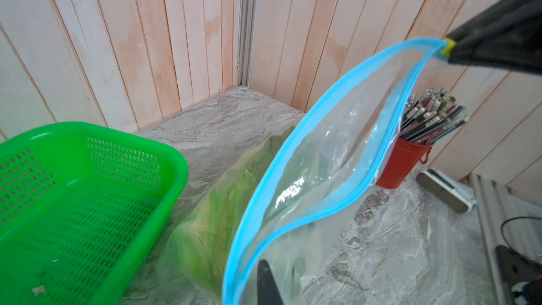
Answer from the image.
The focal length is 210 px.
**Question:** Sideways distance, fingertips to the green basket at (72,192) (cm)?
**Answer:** Best guess: 30.6 cm left.

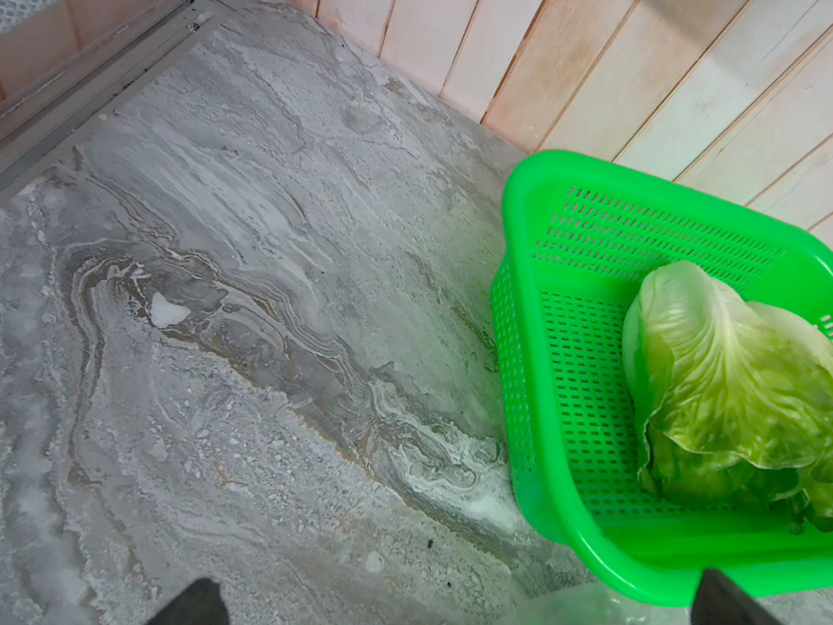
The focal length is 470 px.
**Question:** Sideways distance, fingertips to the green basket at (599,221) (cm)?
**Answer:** Best guess: 10.7 cm right.

